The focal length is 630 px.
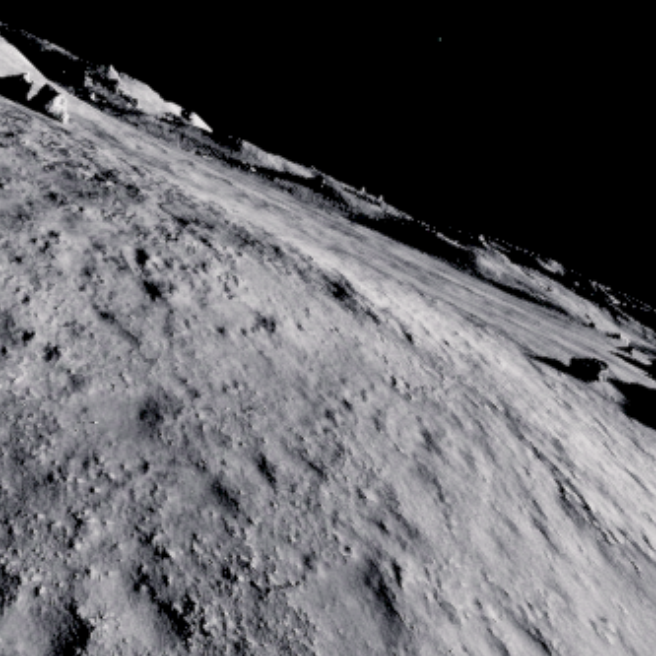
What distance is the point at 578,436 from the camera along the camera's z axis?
23.5 meters

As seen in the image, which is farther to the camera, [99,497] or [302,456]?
[302,456]

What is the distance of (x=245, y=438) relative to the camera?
10.7 metres

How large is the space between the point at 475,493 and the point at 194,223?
47.1 ft

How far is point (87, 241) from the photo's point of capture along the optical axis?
49.4 feet

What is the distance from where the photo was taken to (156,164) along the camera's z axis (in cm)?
5205

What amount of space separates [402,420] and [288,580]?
7.06 m

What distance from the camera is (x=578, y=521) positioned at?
15.7 metres

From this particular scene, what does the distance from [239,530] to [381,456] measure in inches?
179

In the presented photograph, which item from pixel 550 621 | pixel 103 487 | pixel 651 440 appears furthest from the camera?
pixel 651 440

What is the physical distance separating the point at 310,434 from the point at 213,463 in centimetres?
263

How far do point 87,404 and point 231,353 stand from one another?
4125 mm

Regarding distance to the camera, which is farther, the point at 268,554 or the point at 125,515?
the point at 268,554

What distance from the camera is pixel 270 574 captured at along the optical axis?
831 centimetres

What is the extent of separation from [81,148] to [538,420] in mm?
22109

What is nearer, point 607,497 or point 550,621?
point 550,621

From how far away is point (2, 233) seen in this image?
13.0m

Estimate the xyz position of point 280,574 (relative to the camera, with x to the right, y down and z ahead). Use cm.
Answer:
(-55, 300, 839)

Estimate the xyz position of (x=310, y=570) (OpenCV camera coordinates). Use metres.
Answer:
(-0.19, 3.07, 8.71)

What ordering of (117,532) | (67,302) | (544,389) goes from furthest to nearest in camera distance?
(544,389), (67,302), (117,532)

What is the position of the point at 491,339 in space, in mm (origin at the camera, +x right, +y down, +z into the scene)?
(9218, 521, 35095)

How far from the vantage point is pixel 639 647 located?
12005mm

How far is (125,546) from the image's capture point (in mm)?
7615
